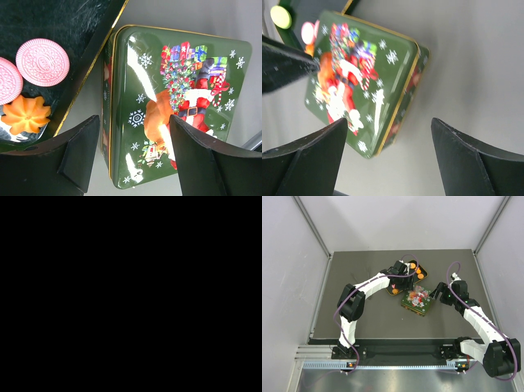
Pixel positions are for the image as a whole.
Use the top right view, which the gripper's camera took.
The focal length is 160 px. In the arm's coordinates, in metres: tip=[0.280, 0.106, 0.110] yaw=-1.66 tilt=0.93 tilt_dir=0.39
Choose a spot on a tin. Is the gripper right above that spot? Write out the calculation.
Tin: pixel (364, 85)
Spot straight below the gripper: (425, 108)
Gap right in the picture ≈ -0.058 m
Gap up in the picture ≈ 0.033 m
Picture right, in the arm's axes = (cos(yaw), sin(yaw)) = (cos(-1.66), sin(-1.66)) = (-0.089, -0.996)
Picture up, in the arm's axes = (-sin(yaw), cos(yaw)) = (0.996, -0.089)
Move = gap right * picture right + gap up * picture up = -0.058 * (-0.089, -0.996) + 0.033 * (0.996, -0.089) = (0.038, 0.055) m
Target = tip + move = (0.280, 0.106) + (0.038, 0.055) = (0.318, 0.161) m
Length of the move = sqrt(0.038^2 + 0.055^2) = 0.067 m
Lined up (within 0.02 m)? 0.067 >= 0.02, so no
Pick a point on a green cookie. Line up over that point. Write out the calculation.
Green cookie: pixel (280, 15)
Spot straight below the gripper: (425, 108)
Gap right in the picture ≈ -0.338 m
Gap up in the picture ≈ 0.194 m
Picture right, in the arm's axes = (cos(yaw), sin(yaw)) = (cos(-1.66), sin(-1.66)) = (-0.089, -0.996)
Picture up, in the arm's axes = (-sin(yaw), cos(yaw)) = (0.996, -0.089)
Move = gap right * picture right + gap up * picture up = -0.338 * (-0.089, -0.996) + 0.194 * (0.996, -0.089) = (0.223, 0.319) m
Target = tip + move = (0.280, 0.106) + (0.223, 0.319) = (0.503, 0.425) m
Length of the move = sqrt(0.223^2 + 0.319^2) = 0.389 m
Lined up already (within 0.02 m)? 0.389 >= 0.02, so no
